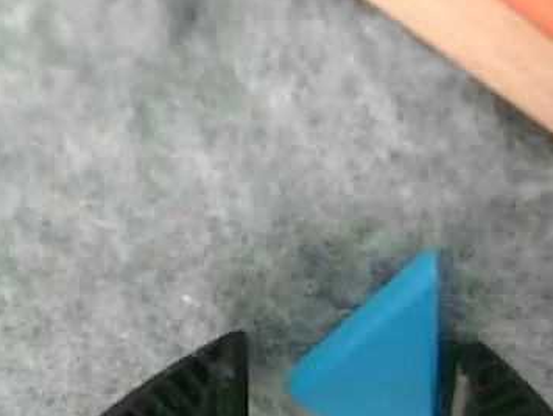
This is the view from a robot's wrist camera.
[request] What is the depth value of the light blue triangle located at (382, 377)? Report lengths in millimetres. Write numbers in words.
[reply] One hundred seventeen millimetres.
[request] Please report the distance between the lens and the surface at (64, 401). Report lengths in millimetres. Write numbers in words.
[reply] One hundred twenty-eight millimetres.
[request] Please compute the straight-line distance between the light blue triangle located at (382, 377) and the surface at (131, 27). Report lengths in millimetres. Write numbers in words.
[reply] Sixty-eight millimetres.
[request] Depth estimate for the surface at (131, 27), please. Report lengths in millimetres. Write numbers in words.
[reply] One hundred two millimetres.
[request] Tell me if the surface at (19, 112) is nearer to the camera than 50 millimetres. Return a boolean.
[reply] False
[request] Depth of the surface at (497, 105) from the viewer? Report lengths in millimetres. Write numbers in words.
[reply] One hundred four millimetres.
